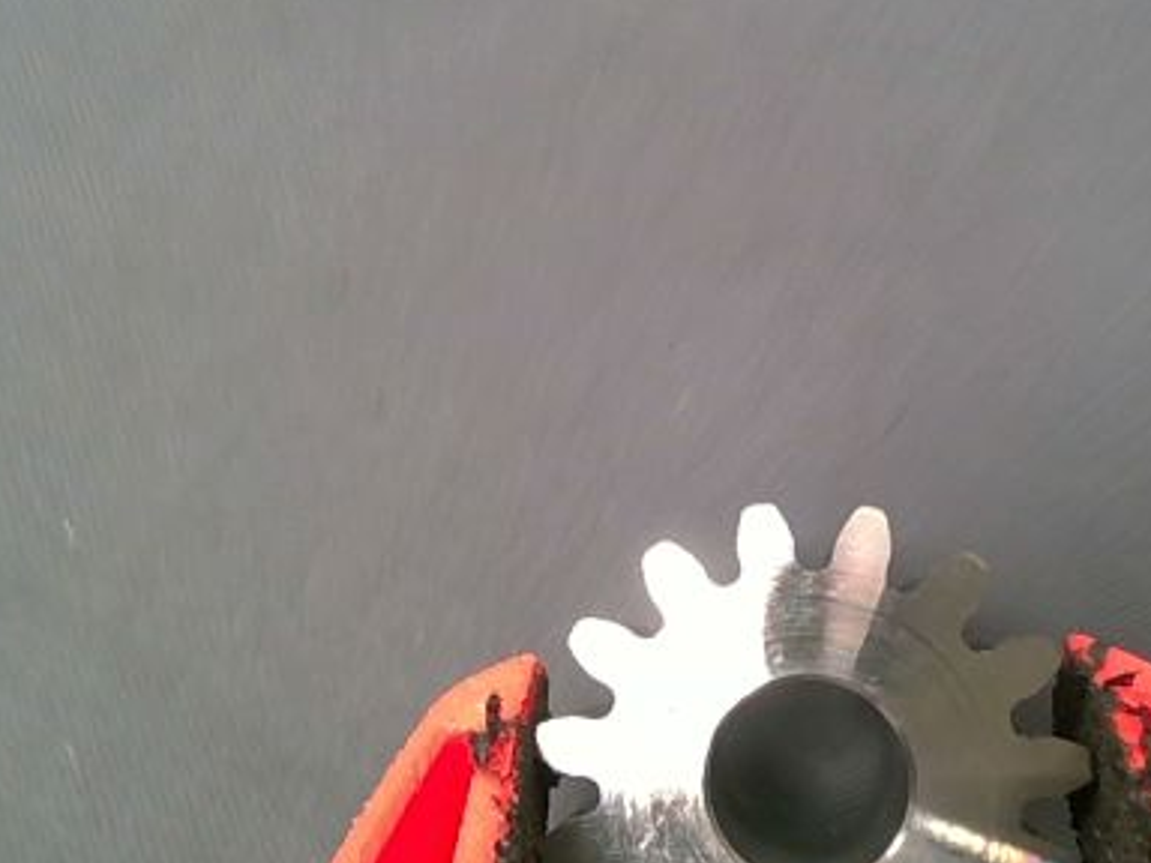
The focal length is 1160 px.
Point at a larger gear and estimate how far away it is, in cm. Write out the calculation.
Location: (816, 777)
Edges: (600, 794), (1053, 794)
Size in the image = 1053 - 600 = 453 px
Real size ≈ 3.3 cm
Depth = focal length · real size / size in the image = 1160 · 3.3 / 453 = 8.5 cm
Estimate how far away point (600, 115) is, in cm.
13.8
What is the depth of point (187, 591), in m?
0.130
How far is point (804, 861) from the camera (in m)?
0.084
